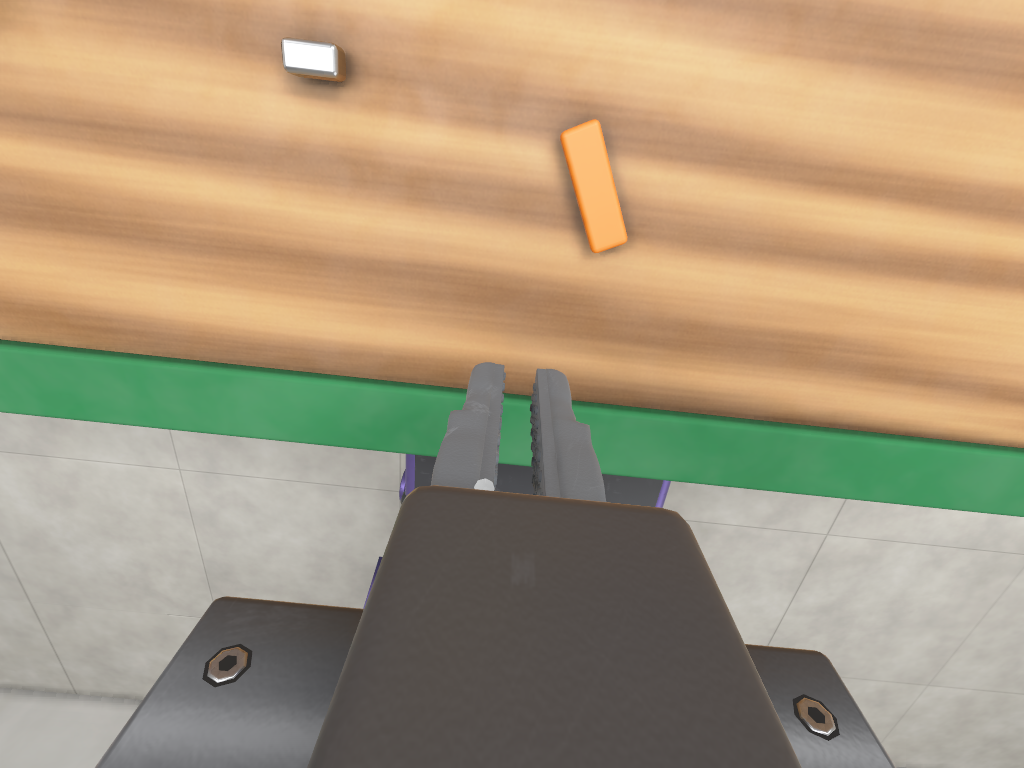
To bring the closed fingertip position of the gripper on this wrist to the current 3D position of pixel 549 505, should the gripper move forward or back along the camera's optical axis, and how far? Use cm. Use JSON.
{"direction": "back", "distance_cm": 12.0}

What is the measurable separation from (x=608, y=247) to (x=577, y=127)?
60 mm

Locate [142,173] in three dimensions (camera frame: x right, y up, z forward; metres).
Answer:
(-0.196, 0.112, 0.245)

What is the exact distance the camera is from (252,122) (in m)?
0.234

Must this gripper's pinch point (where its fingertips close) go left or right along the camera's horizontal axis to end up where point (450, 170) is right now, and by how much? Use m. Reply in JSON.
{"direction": "left", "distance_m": 0.034}

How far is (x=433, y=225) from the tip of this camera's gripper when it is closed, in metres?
0.130

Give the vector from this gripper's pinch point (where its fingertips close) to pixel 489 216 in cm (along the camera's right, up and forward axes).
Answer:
(-1.4, 9.2, 8.2)

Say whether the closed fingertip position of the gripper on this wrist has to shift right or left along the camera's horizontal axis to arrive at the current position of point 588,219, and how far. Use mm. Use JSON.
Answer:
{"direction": "right", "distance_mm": 38}

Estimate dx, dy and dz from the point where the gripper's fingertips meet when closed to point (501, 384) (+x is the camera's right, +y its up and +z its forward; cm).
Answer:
(-0.6, 0.1, -1.9)

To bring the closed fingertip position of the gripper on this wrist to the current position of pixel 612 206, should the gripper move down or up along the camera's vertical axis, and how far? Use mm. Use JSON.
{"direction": "up", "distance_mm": 92}

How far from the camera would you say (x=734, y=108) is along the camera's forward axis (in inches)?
8.89

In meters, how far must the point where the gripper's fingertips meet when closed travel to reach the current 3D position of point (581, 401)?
0.133

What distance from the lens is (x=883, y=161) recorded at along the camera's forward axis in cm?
23.4

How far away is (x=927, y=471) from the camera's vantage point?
301 millimetres

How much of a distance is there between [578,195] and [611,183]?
0.017 meters

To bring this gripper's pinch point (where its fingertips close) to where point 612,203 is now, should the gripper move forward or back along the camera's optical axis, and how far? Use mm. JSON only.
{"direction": "forward", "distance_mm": 68}

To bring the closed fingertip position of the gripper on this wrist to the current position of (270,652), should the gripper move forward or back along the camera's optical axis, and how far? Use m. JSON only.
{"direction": "back", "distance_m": 0.115}

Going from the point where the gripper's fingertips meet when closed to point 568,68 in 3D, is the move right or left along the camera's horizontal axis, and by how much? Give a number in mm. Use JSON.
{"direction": "right", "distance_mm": 25}

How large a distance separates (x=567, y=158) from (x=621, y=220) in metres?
0.041

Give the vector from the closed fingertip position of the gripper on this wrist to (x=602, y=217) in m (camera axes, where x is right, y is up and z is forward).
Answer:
(0.045, 0.088, 0.071)
